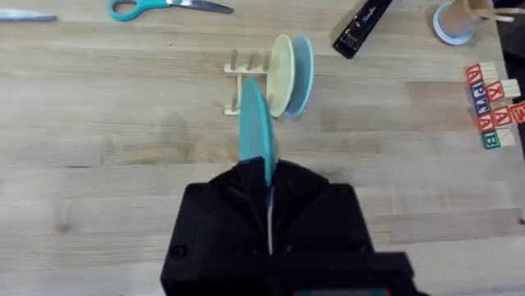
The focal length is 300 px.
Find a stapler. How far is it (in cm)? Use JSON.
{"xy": [360, 26], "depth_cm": 47.1}
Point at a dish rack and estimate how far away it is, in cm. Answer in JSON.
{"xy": [239, 69], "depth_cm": 47.3}
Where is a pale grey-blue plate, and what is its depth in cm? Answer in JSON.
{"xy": [303, 73], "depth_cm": 39.4}
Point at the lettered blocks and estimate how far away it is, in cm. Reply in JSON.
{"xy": [490, 107], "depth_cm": 50.7}
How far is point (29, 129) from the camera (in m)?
0.43
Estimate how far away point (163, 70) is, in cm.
47.2
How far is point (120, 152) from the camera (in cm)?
43.8
